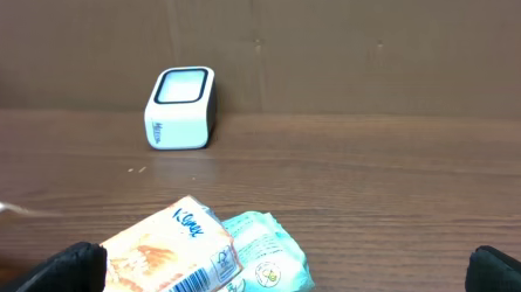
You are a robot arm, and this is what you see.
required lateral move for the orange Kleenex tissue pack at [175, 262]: Left
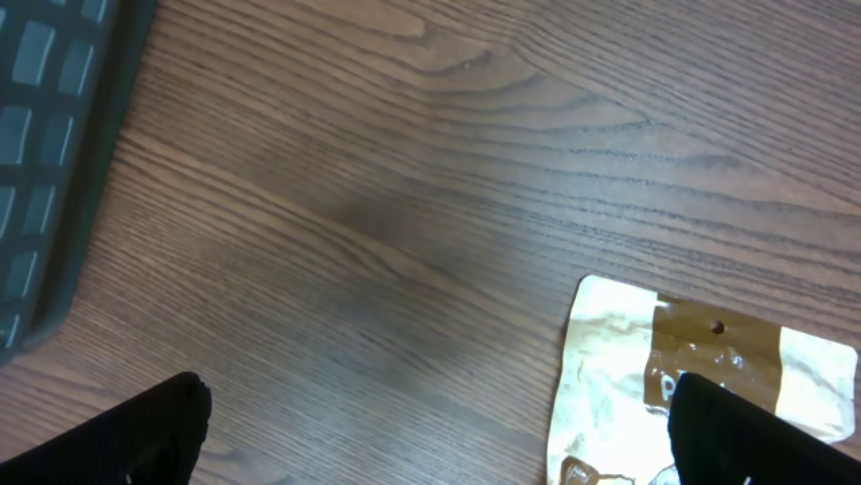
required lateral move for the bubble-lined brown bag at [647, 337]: Right
